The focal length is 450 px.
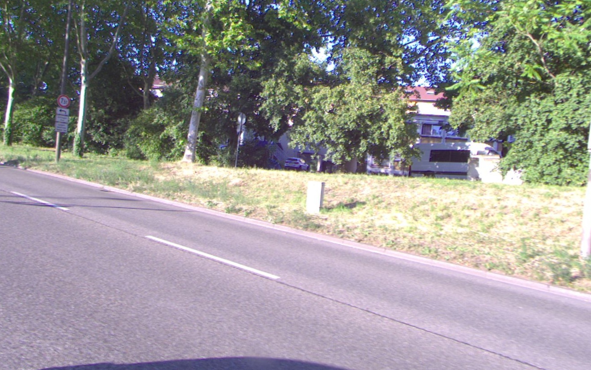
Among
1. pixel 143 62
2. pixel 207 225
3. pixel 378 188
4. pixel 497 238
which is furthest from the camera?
pixel 143 62

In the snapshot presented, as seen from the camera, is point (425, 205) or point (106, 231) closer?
point (106, 231)

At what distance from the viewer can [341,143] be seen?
21.1 m

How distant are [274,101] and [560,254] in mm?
14094

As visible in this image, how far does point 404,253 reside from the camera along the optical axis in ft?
29.5

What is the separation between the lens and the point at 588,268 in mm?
7578

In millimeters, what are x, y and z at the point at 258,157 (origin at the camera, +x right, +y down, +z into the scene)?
(-2462, -1738, 29533)

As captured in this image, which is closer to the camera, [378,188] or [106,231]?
[106,231]

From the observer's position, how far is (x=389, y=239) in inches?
378

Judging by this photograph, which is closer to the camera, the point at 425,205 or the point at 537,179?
the point at 425,205

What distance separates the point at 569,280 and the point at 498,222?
3.53 metres

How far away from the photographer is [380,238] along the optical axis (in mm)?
9661

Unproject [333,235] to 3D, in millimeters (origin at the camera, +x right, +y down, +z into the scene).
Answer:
(861, 1099, 10137)

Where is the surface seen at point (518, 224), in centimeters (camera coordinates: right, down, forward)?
(539, 91, 1080)

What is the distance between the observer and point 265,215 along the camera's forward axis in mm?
11597

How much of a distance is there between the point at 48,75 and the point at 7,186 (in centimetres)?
5258

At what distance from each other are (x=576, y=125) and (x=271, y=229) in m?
12.0

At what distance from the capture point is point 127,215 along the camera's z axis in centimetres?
1019

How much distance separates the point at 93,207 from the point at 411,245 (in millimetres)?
7470

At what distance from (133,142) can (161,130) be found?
109 inches

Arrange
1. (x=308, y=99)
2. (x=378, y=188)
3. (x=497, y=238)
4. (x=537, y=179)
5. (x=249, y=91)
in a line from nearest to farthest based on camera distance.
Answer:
(x=497, y=238), (x=378, y=188), (x=537, y=179), (x=308, y=99), (x=249, y=91)

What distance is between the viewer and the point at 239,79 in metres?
25.8

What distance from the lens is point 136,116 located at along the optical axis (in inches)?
1499
